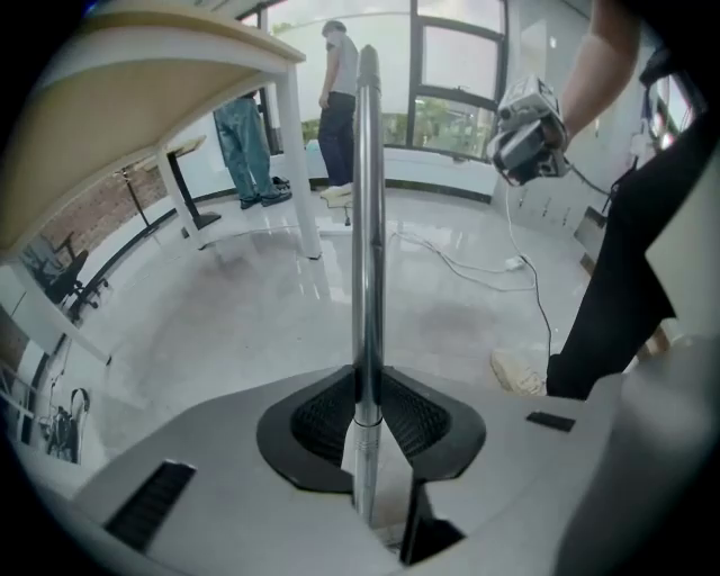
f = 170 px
Is the spot at (390,298) in excess of 200 mm from the lens? Yes.
Depth reading at the handle near (365,225)? In millimeters, please. Around 98 mm.
camera to the spot at (426,252) longer than camera to the spot at (505,309)? Yes.
Can you tell how far the spot at (294,369) is from the camera? In millimeters, please. Around 264 mm.
What's the camera's distance to the spot at (496,347)? In millimeters, please. Around 268 mm.
How far does the spot at (233,305) lie from the point of view of this shot? In millimeters, please. Around 368 mm.
Tell me the distance from the viewpoint to the spot at (511,237). In millimeters, please. Around 528 mm.
Distance between the spot at (426,252) and the handle near (365,225) please
In millimeters, please. Around 440 mm.
